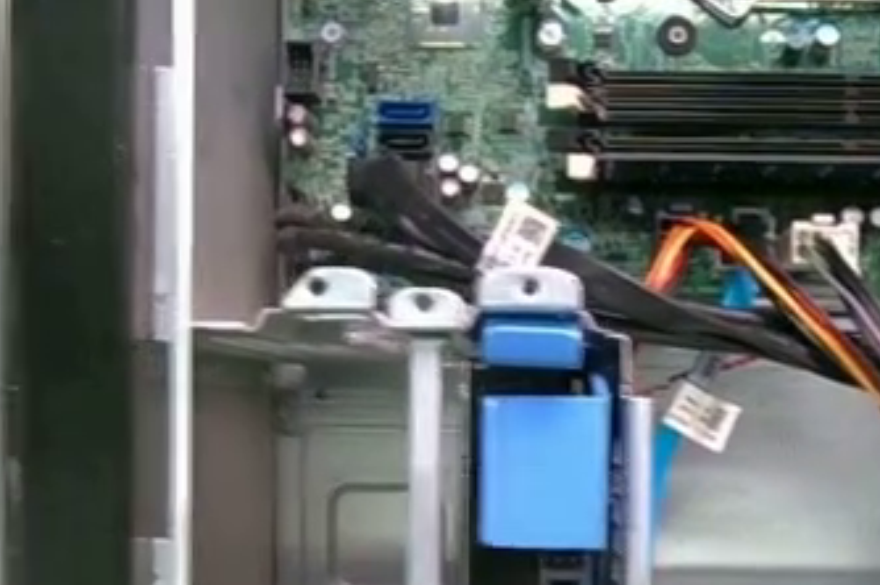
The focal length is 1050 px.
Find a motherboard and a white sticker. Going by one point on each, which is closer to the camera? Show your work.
Motherboard: pixel (775, 6), depth ≈ 31.6 cm
White sticker: pixel (699, 415), depth ≈ 28.2 cm
Comparison: 28.2 < 31.6
Answer: white sticker
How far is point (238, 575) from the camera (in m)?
0.281
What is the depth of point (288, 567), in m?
0.330
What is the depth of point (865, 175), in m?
0.300
